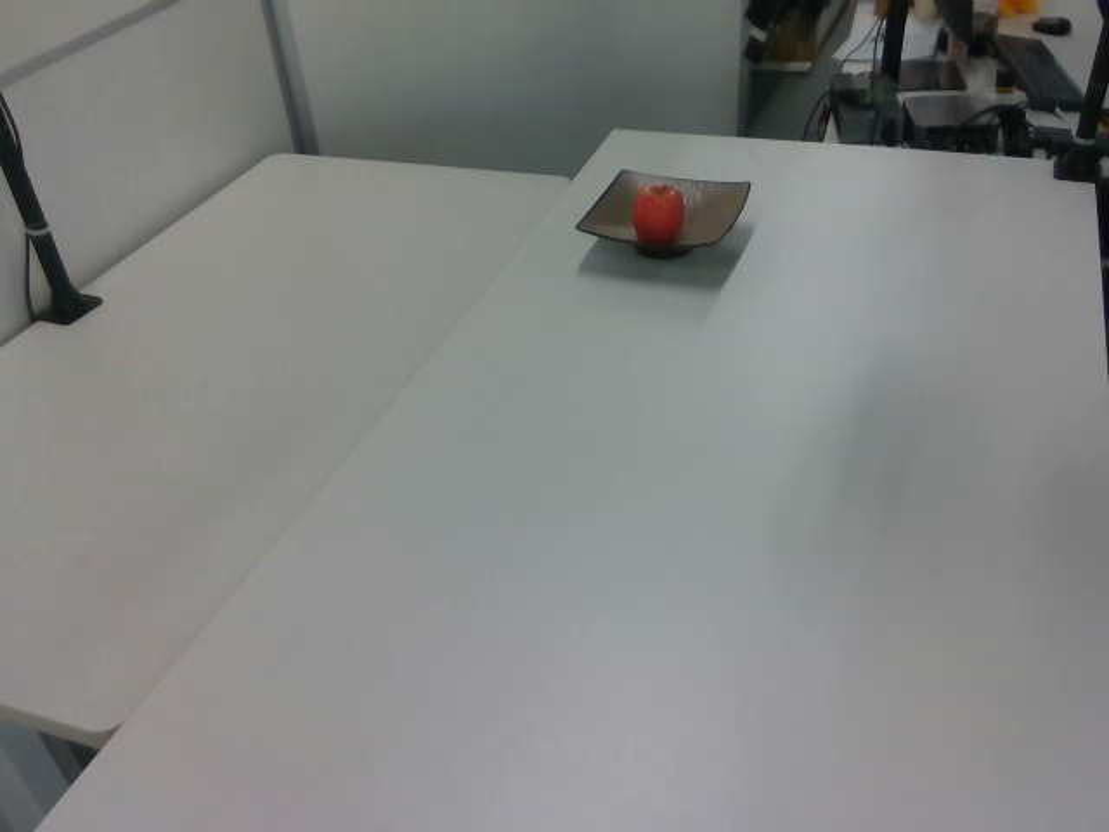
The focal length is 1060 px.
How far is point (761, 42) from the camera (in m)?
1.05
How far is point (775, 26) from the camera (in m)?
1.03
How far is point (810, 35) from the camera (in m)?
1.12
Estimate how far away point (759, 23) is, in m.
1.02
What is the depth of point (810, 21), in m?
1.11
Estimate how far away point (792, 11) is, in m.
1.03
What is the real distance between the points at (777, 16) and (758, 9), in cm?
2.0
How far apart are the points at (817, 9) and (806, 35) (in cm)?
2.9
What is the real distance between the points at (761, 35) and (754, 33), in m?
0.008
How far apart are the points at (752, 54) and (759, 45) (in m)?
0.01
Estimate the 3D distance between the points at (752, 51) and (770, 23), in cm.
4.5
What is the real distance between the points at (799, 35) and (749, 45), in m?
0.10
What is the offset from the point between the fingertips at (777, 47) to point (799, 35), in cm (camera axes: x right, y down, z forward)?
2.9, -2.2, 2.5
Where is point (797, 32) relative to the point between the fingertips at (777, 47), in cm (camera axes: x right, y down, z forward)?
2.7, -2.5, 2.4
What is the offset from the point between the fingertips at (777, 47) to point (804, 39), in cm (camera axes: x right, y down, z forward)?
3.4, -1.7, 2.3
